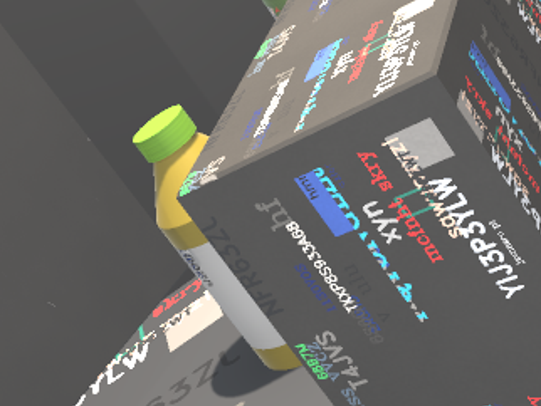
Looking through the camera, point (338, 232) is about 22.0 centimeters away.
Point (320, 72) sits 23.3 centimeters from the camera.
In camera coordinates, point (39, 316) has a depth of 49.7 centimeters.
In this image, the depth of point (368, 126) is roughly 20.6 centimeters.
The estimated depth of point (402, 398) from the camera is 23.9 centimeters.
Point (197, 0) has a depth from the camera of 83.7 centimeters.
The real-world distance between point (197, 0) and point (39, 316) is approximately 39.5 centimeters.
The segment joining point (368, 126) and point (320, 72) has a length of 3.1 centimeters.
